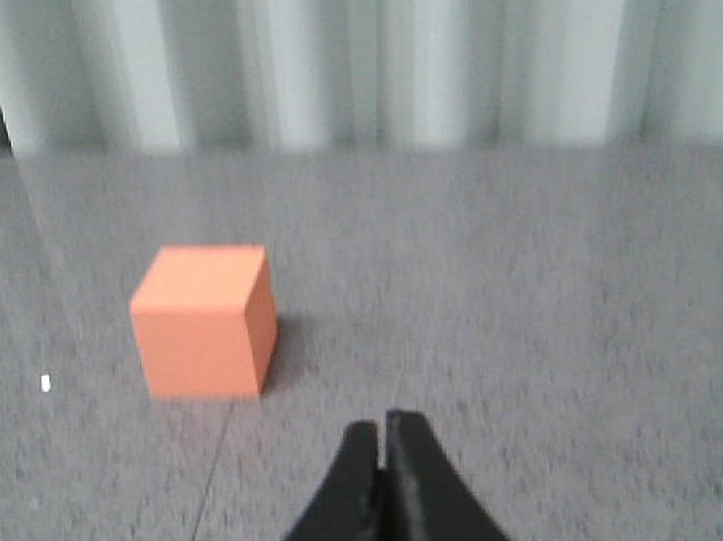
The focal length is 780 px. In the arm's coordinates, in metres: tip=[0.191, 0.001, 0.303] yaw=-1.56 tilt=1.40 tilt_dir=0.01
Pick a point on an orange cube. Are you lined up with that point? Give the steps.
Orange cube: at (204, 303)
Spot straight below the gripper: below the picture
Gap right in the picture ~ -0.097 m
Gap up in the picture ~ 0.252 m
Picture right, in the arm's axes = (cos(yaw), sin(yaw)) = (cos(-1.56), sin(-1.56)) = (0.011, -1.000)
Picture up, in the arm's axes = (-sin(yaw), cos(yaw)) = (1.000, 0.011)
Move = gap right * picture right + gap up * picture up = -0.097 * (0.011, -1.000) + 0.252 * (1.000, 0.011) = (0.251, 0.100) m
Target = tip + move = (0.191, 0.001) + (0.251, 0.100) = (0.442, 0.101) m
Distance to move = sqrt(0.251**2 + 0.100**2) = 0.270 m
Lined up (within 0.02 m)? 0.270 >= 0.02, so no
